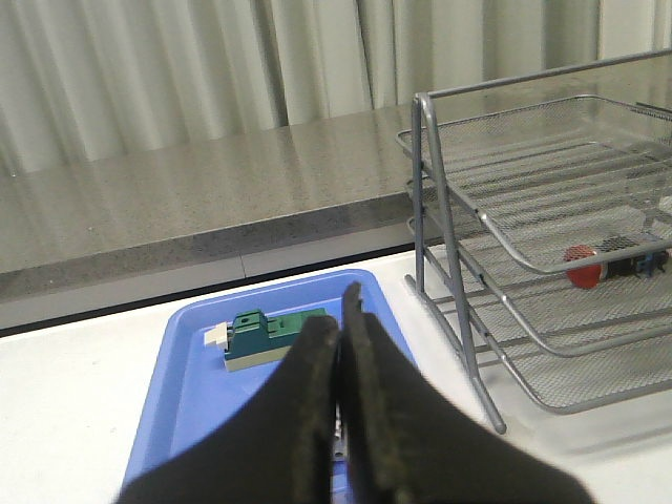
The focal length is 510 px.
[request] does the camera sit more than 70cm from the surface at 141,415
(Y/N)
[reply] N
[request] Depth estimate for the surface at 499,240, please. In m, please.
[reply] approx. 0.379m
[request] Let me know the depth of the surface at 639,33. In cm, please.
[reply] approx. 128.8cm
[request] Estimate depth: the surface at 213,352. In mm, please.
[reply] approx. 604mm
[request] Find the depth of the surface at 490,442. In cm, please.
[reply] approx. 6.7cm
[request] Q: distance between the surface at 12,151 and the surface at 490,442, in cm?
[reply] approx. 143.8cm
